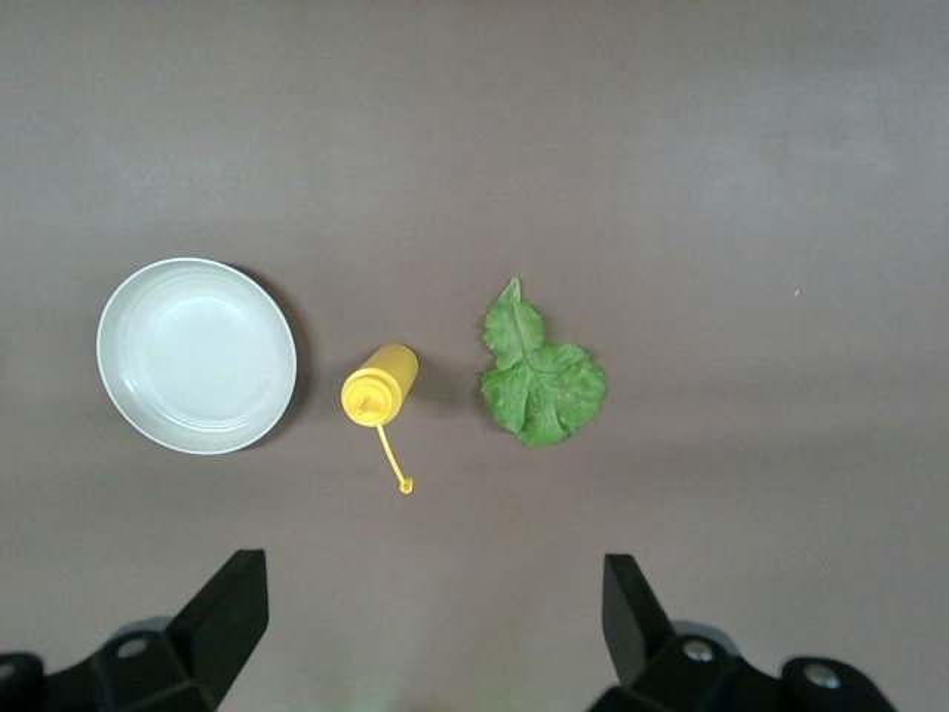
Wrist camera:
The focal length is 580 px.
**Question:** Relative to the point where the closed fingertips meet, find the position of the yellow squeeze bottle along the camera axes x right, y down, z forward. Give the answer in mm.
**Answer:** (-66, -38, 274)

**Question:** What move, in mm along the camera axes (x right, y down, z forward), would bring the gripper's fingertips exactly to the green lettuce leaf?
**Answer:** (78, -29, 412)

